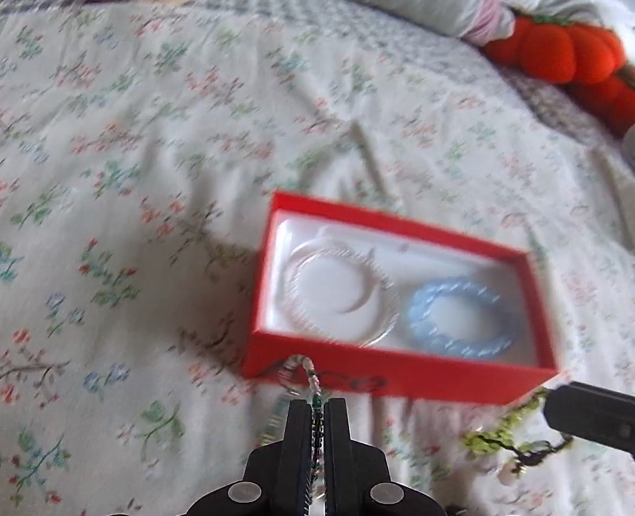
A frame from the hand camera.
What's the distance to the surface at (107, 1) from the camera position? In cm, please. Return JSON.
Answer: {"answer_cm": 35.8}
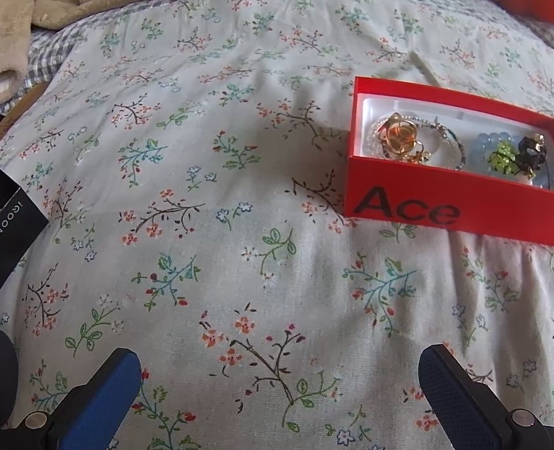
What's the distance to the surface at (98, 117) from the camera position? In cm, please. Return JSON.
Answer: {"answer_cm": 30.4}
